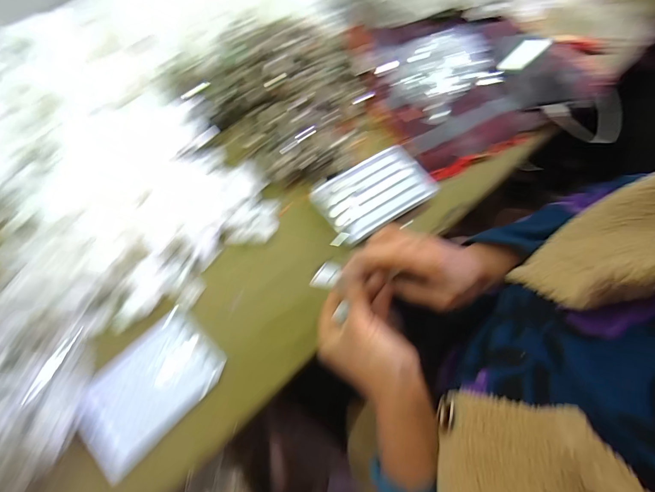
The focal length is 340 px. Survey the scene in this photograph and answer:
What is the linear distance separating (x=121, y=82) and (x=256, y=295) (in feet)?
1.366

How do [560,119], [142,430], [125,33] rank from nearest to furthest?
1. [142,430]
2. [560,119]
3. [125,33]

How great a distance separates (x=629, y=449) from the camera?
0.591 ft

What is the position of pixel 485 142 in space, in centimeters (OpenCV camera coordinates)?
(22.0, -14.4, 47.6)

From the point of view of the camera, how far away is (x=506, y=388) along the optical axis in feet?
0.901

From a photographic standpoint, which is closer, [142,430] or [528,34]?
[142,430]

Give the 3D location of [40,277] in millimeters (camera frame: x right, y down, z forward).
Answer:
(-314, 34, 373)

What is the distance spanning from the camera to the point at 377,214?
43.5 centimetres

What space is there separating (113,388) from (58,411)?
0.048 m

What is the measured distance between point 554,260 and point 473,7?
51.3 cm

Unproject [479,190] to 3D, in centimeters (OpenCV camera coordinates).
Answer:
(20.6, -7.5, 46.2)

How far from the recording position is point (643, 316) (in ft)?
0.727

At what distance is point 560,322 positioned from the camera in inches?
10.71

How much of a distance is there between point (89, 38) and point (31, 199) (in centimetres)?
26.3

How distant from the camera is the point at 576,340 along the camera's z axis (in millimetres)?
248

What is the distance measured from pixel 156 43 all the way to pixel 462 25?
51.3cm

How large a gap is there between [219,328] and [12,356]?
0.201 metres

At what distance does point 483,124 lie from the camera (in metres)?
0.489

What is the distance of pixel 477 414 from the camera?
256 mm

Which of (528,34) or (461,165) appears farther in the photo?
(528,34)

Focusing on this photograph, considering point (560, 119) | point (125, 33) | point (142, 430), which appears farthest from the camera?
point (125, 33)

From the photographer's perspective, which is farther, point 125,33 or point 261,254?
point 125,33

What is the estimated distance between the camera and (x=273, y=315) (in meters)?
0.393
